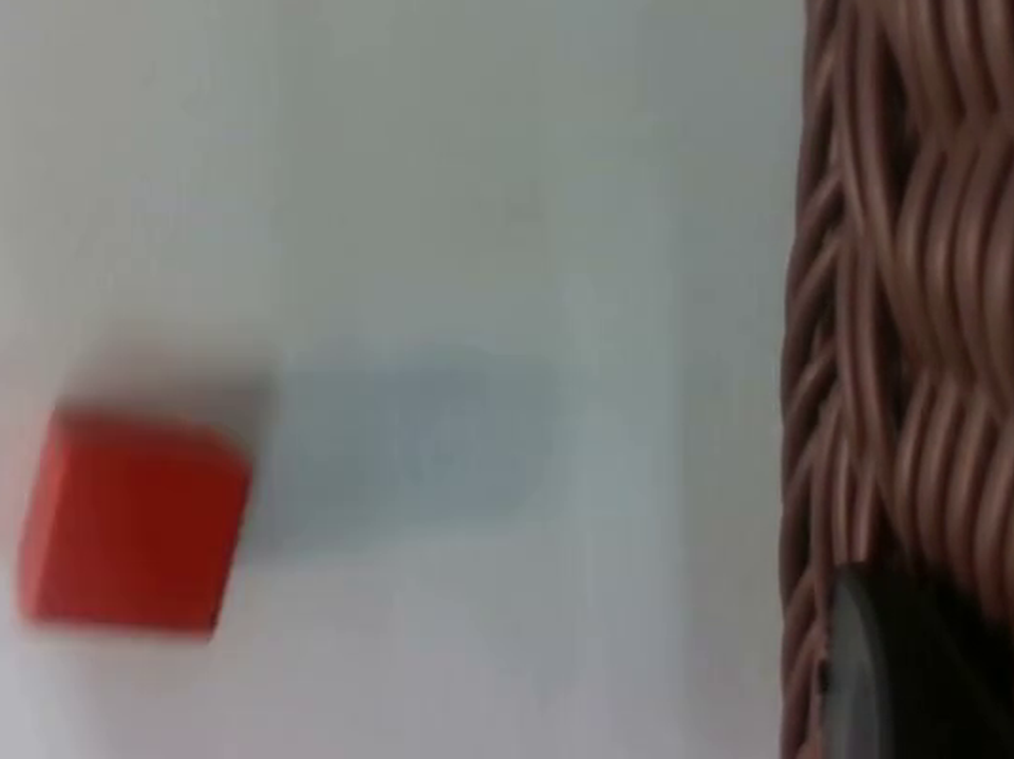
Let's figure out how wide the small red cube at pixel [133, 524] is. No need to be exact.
approximately 3 centimeters

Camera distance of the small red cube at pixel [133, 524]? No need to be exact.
approximately 18 centimeters

